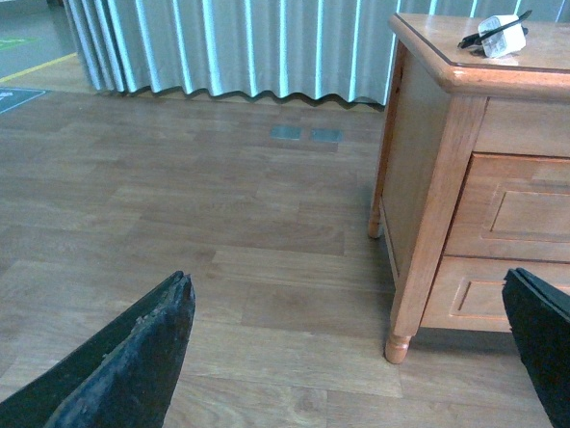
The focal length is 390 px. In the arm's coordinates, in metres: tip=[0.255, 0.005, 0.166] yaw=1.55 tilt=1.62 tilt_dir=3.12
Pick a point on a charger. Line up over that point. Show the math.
Charger: at (504, 36)
Spot straight below the gripper: below the picture
Offset right in the picture: about 0.187 m
Offset up in the picture: about 0.336 m
Picture right, in the arm's axes = (cos(yaw), sin(yaw)) = (cos(1.55), sin(1.55)) = (0.021, 1.000)
Picture up, in the arm's axes = (-sin(yaw), cos(yaw)) = (-1.000, 0.021)
Move = offset right * picture right + offset up * picture up = 0.187 * (0.021, 1.000) + 0.336 * (-1.000, 0.021) = (-0.332, 0.194) m
New position = tip + move = (0.255, 0.005) + (-0.332, 0.194) = (-0.077, 0.199) m
Distance to move = sqrt((-0.332)^2 + 0.194^2) = 0.385 m
Lined up to begin with (within 0.02 m)? 0.385 >= 0.02, so no
